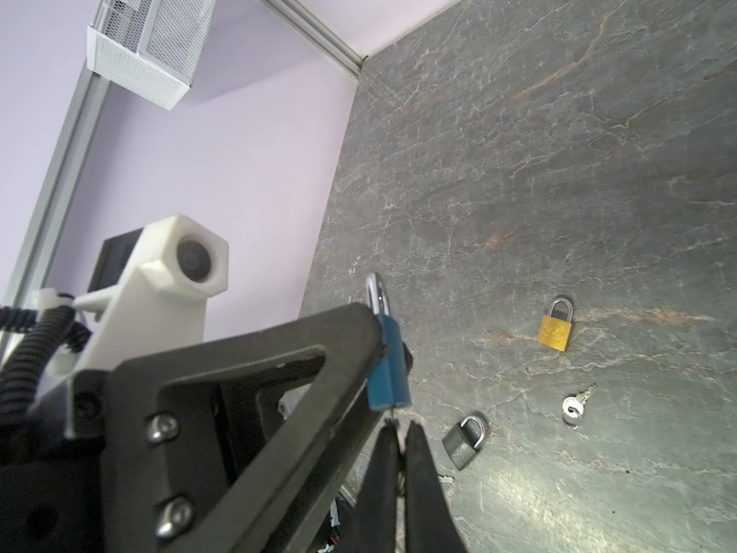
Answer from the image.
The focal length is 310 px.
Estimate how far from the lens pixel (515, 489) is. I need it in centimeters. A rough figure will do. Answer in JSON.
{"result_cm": 27}

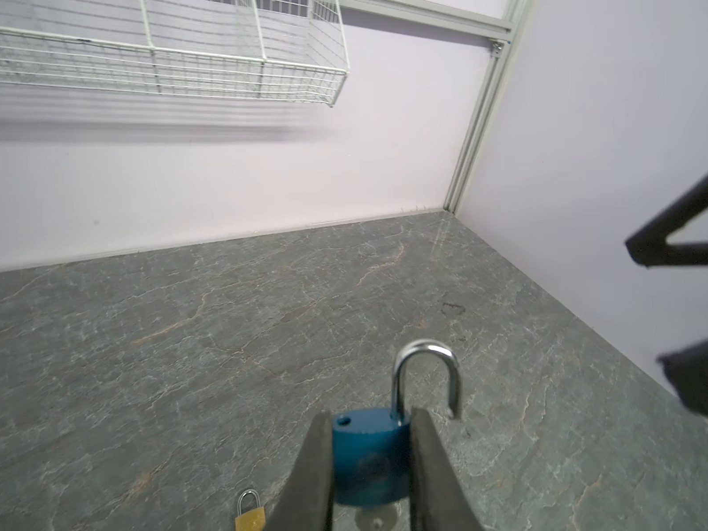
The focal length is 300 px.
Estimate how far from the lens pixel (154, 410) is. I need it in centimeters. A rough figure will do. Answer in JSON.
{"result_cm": 34}

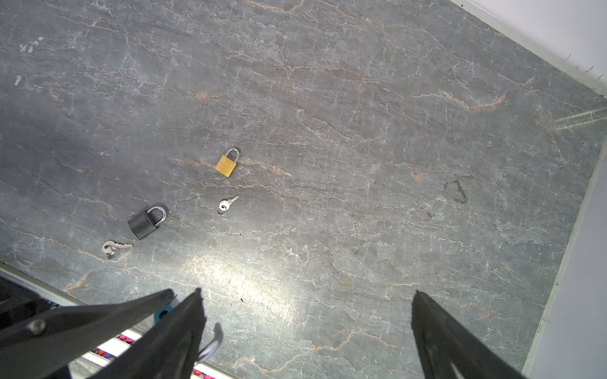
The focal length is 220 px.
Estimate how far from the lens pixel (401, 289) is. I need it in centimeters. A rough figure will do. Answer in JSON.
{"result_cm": 37}

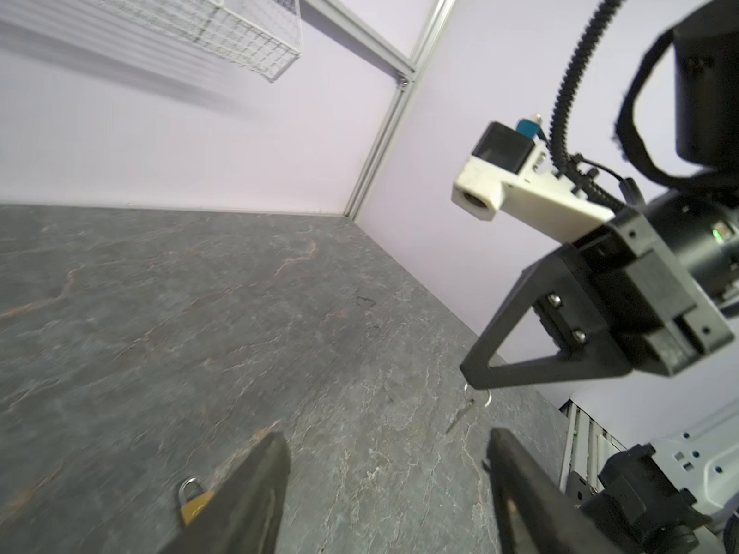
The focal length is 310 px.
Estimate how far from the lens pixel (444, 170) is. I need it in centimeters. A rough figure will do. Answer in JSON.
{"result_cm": 77}

